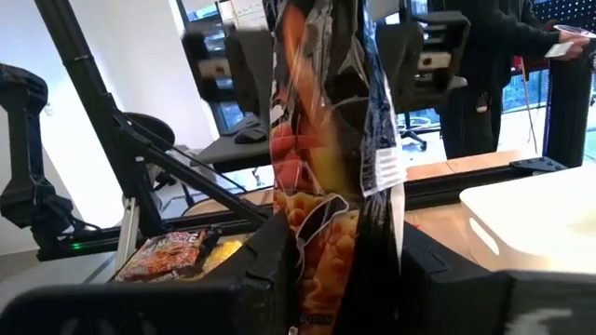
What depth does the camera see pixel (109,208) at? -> 2593 mm
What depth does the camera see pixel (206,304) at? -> 35 mm
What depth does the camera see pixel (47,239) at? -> 614 mm
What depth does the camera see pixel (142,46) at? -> 2748 mm
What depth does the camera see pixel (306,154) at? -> 81 mm
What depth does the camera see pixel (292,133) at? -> 82 mm
